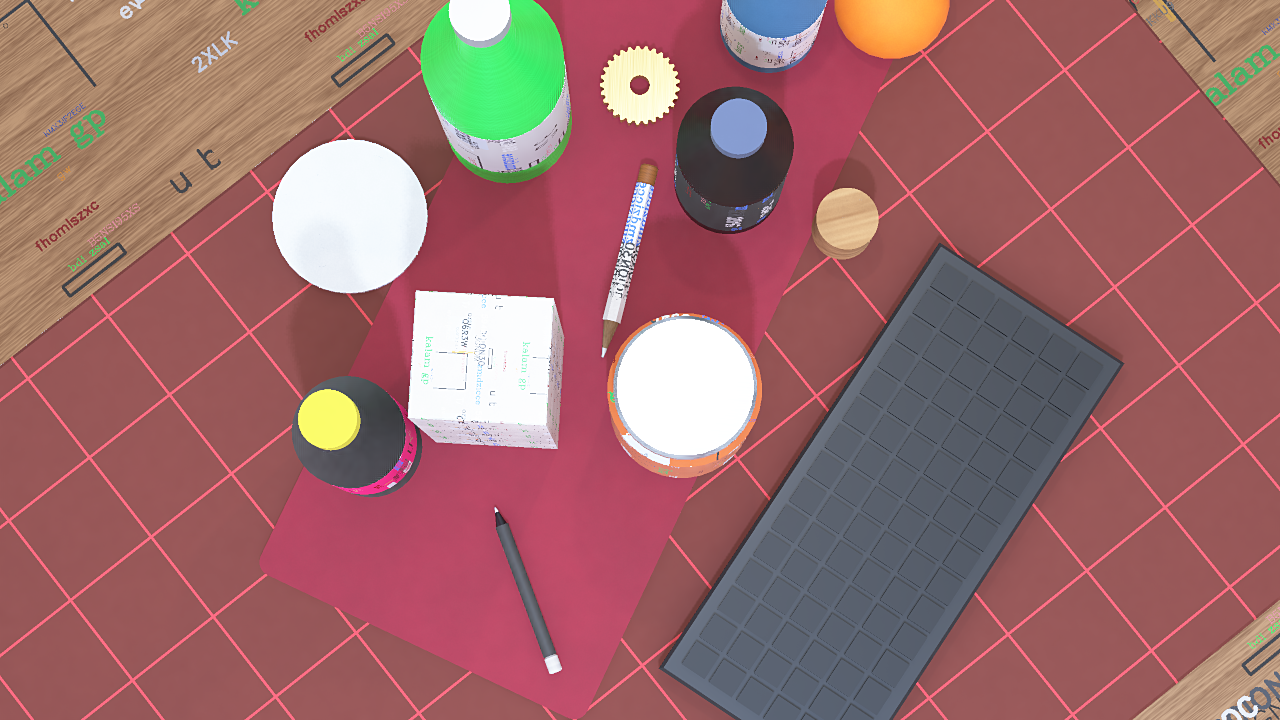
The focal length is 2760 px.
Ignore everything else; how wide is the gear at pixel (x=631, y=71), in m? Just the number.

0.05

